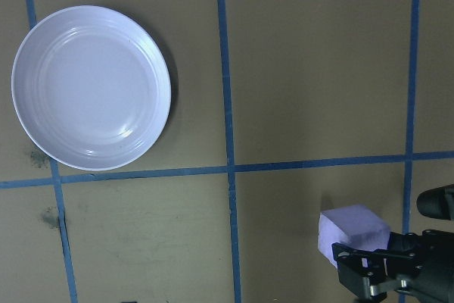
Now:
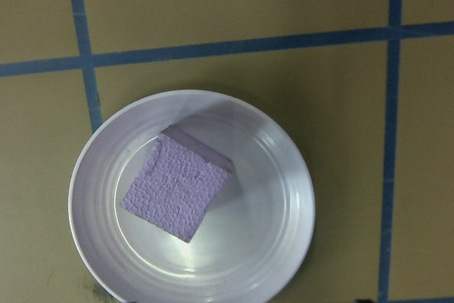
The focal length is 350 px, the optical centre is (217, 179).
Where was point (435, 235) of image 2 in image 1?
[261, 115]
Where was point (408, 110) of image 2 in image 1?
[234, 28]
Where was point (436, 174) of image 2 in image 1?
[257, 72]
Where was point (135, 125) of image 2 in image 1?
[56, 30]
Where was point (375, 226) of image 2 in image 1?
[220, 108]
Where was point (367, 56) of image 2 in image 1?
out of view
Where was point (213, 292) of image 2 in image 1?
[112, 153]
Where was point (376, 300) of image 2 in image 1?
[226, 164]
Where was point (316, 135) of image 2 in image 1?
[176, 43]
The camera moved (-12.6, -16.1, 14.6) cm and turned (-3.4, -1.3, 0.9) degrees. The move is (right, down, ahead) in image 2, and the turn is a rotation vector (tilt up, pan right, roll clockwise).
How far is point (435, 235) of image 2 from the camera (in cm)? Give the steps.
Match in image 1: (261, 115)
Lens distortion: small
Corrected for the turn = (261, 115) rotated by (3.4, 1.3, -0.9) degrees = (269, 92)
Shift in x = 269 − 435 = -166 px
Pixels from centre = 269 − 217 = 52 px
Depth = (focal length × move right − pixels from centre × move ahead) ÷ shift = (350 × (-12.6) − 52 × 14.6) ÷ (-166) = (-4410 − 759.2) ÷ (-166) = -5169.2 ÷ (-166) = 31.1 cm
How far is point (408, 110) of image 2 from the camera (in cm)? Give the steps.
Match in image 1: (234, 28)
Lens distortion: small
Corrected for the turn = (234, 28) rotated by (3.4, 1.3, -0.9) degrees = (240, 2)
Shift in x = 240 − 408 = -168 px
Pixels from centre = 240 − 217 = 23 px
Depth = (focal length × move right − pixels from centre × move ahead) ÷ shift = (350 × (-12.6) − 23 × 14.6) ÷ (-168) = (-4410 − 335.8) ÷ (-168) = -4745.8 ÷ (-168) = 28.2 cm
